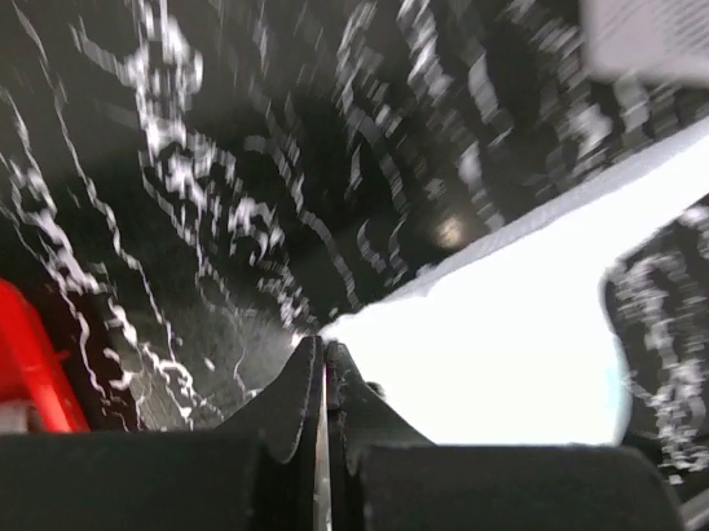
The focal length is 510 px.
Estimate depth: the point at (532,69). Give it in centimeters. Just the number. 45.2
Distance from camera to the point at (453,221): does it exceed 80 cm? no
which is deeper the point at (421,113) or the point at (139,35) point at (421,113)
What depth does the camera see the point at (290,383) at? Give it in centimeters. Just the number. 10.2
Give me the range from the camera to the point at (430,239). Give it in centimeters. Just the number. 42.2
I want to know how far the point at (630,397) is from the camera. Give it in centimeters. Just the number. 47.4
